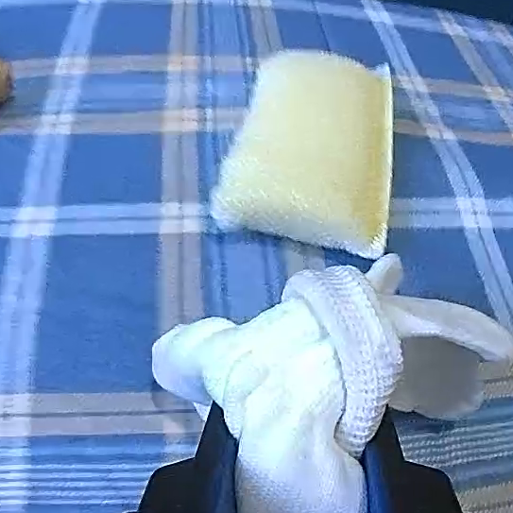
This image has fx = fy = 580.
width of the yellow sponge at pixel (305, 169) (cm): 5.3
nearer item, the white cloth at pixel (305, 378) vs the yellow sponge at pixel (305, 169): white cloth
